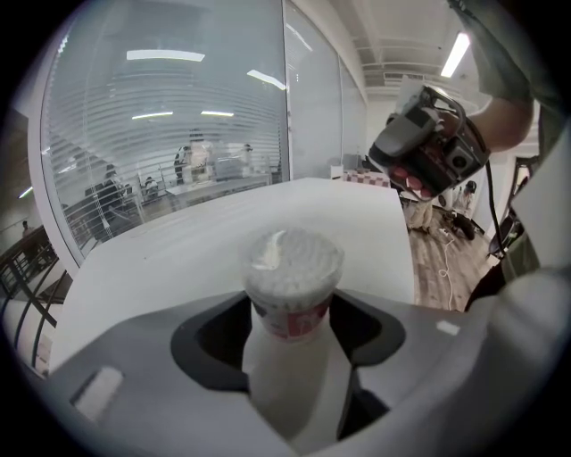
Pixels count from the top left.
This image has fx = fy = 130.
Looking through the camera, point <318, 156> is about 41.5 in away.
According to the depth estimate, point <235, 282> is 5.6 in from the camera.
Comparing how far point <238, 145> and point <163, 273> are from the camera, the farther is point <238, 145>.
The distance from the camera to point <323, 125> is 39.6 in.
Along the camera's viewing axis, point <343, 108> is 50.7 in out.
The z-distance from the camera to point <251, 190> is 23.9 in.
